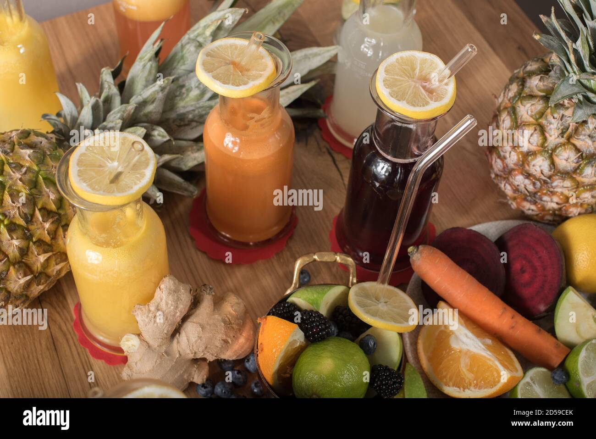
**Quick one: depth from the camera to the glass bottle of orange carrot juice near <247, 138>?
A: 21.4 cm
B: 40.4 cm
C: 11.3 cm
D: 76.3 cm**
D

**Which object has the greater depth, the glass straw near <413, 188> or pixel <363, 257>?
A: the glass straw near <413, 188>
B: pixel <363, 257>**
B

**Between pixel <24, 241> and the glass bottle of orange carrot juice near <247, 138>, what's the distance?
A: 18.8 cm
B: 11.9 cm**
A

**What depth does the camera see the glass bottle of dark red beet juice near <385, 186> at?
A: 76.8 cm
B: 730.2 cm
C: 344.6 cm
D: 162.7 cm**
A

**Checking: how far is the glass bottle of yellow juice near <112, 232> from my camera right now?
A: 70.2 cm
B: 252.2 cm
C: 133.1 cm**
A

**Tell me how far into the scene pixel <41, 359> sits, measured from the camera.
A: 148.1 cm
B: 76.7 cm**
B

